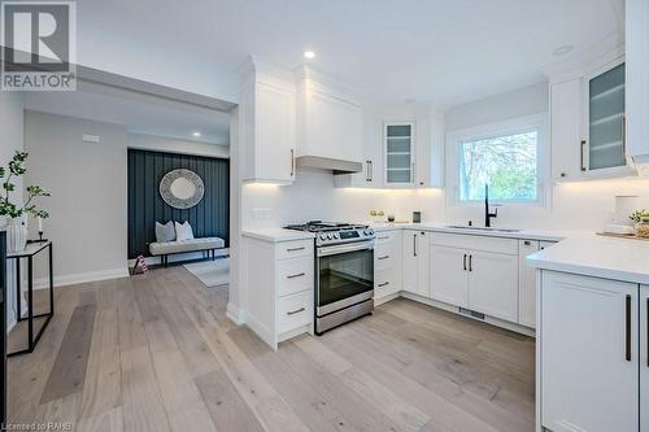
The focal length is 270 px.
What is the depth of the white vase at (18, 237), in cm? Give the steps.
Opposite edges: (16, 217), (17, 251)
Physical span ≈ 28.5 cm
Span in pixels = √((17 - 16)² + (251 - 217)²) = 34 px
Depth = focal length · physical span / span in pixels = 270 · 28.5 / 34 = 226.3 cm
